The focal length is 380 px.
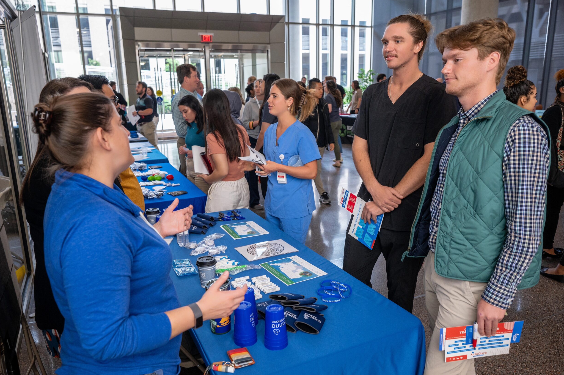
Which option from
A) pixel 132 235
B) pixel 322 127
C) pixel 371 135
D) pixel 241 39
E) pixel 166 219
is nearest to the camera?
pixel 132 235

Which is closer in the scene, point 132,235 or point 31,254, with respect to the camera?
point 132,235

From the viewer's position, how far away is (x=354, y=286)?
168cm

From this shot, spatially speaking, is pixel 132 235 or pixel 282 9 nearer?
pixel 132 235

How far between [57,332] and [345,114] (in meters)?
10.6

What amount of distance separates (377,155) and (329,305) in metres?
0.91

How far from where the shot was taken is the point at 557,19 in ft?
32.2

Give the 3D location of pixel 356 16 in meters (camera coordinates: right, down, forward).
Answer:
(2.90, -6.66, 14.87)

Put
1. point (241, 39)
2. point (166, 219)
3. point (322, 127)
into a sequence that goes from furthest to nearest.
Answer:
point (241, 39) → point (322, 127) → point (166, 219)

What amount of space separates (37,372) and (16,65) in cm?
308

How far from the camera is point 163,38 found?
11706mm

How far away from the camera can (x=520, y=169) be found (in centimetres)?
124

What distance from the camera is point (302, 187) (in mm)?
2645

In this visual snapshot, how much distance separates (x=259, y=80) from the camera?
246 inches

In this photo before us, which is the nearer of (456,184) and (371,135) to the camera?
(456,184)

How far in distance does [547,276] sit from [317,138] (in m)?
3.28

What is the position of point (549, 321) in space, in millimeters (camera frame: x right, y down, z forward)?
(1833, 918, 2624)

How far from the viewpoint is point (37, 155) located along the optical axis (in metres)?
1.55

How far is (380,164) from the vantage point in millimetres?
2060

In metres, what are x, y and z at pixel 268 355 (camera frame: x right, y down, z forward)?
(-0.05, 0.54, 1.23)

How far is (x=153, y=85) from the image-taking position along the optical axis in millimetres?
11935

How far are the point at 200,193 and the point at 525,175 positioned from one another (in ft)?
8.47

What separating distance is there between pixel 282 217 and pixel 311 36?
1310cm
